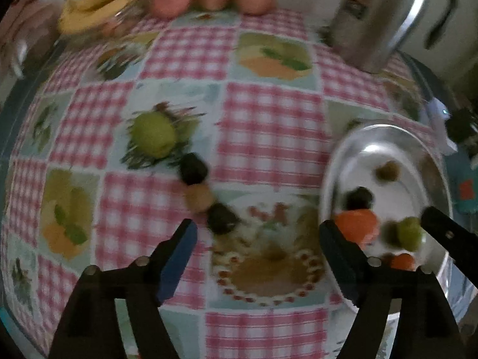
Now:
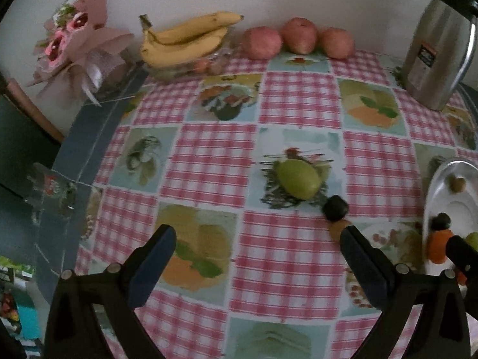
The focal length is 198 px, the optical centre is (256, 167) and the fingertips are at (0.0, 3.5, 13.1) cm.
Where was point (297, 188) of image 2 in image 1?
[147, 144]
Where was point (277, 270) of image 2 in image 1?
[132, 240]
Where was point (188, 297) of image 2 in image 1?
[65, 265]
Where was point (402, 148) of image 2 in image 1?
[307, 104]
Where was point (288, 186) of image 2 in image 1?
[142, 142]
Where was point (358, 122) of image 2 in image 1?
[251, 73]
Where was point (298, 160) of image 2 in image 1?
[158, 113]
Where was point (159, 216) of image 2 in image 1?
[46, 181]
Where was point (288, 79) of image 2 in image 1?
[184, 34]
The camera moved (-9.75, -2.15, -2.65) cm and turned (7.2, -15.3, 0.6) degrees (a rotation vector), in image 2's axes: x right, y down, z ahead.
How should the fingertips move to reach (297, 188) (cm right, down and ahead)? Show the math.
Match in image 1: (147, 144)
Lens distortion: too large to triangulate
Depth by eye ~ 20.3 cm
Right of the camera = (x - centre x) * depth / focal length = (297 - 256) * 20.3 / 198 = 4.2 cm
Down from the camera = (y - centre y) * depth / focal length = (188 - 167) * 20.3 / 198 = 2.2 cm
From the fingertips = (right, down, depth) - fingertips = (4.2, 2.2, 20.3) - (0.0, 3.5, 13.1) = (4.2, -1.3, 7.2) cm
Between the fingers? no
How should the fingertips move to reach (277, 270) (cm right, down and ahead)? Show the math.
Match in image 1: (132, 240)
Lens distortion: too large to triangulate
Depth by eye ~ 19.3 cm
Right of the camera ~ 2.3 cm
Down from the camera ~ 11.1 cm
From the fingertips = (right, down, depth) - fingertips = (2.3, 11.1, 19.3) - (0.0, 3.5, 13.1) = (2.3, 7.6, 6.2) cm
Between the fingers? no
